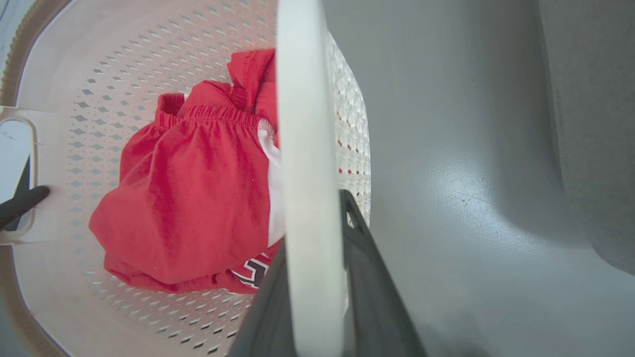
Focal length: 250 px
Input: Is pixel (186, 208) nearer than 300 mm to the camera or not? Yes or no?
Output: Yes
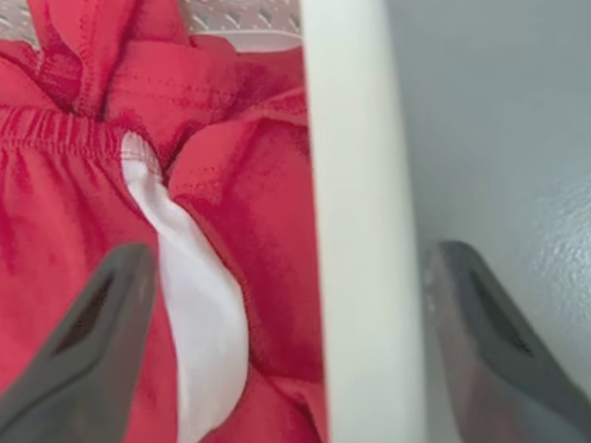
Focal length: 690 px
Input: Is pixel (34, 290) nearer than 94 mm to the camera or not? Yes or no?
Output: No
